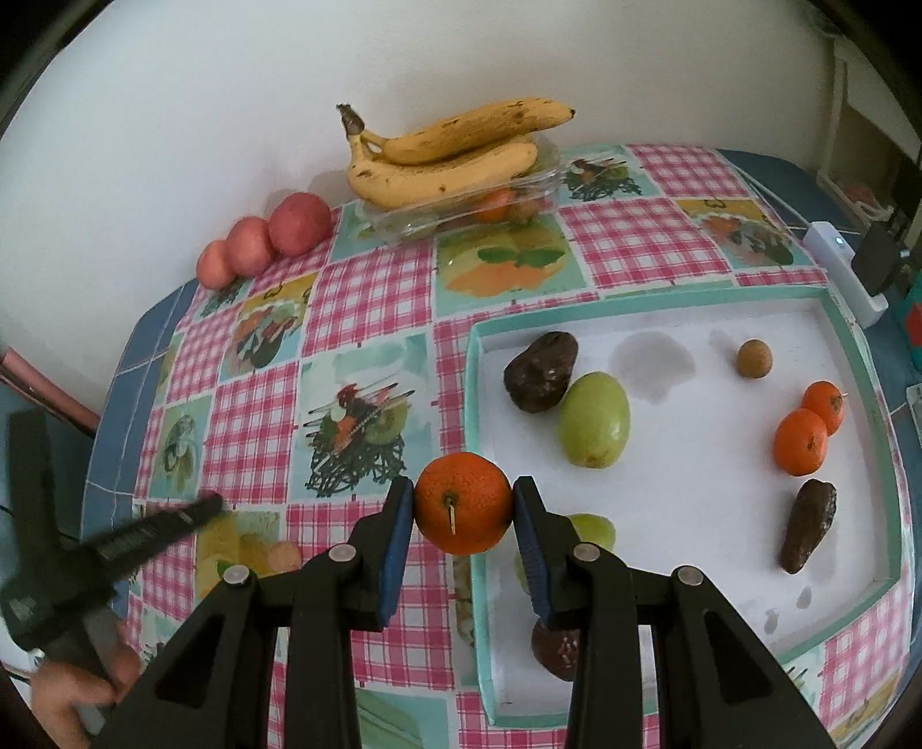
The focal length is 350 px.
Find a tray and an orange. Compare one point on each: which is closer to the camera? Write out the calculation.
Tray: at (715, 505), depth ≈ 15.5 cm
Orange: at (462, 498), depth ≈ 11.1 cm
Comparison: 11.1 < 15.5
Closer to the camera: orange
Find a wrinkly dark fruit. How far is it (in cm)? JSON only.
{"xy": [536, 378], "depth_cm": 18.5}
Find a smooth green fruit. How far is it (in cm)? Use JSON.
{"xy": [593, 427], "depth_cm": 16.2}
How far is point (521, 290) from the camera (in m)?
0.250
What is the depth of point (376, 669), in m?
0.166
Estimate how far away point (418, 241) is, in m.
0.321
